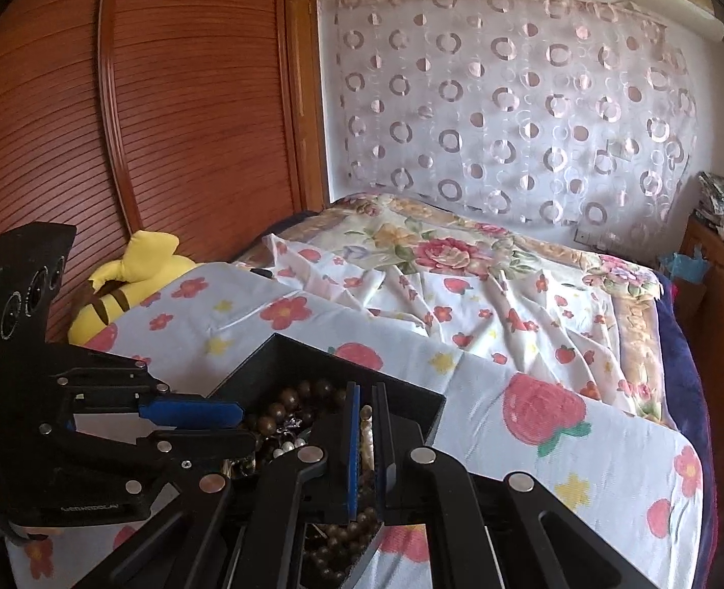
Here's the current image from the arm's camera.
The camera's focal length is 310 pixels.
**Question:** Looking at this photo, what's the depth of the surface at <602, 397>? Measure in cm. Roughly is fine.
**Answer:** Roughly 45 cm.

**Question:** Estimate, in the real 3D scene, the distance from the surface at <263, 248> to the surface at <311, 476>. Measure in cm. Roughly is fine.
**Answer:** Approximately 95 cm.

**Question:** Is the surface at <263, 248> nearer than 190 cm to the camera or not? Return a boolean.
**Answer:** true

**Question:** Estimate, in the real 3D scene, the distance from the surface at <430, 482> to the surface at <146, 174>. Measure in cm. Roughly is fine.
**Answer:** Somewhere around 94 cm.

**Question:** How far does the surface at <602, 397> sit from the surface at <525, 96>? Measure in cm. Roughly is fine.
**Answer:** approx 161 cm

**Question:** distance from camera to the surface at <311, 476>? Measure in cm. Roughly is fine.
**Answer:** Estimated at 7 cm.

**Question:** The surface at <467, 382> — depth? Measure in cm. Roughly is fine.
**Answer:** 24 cm from the camera.

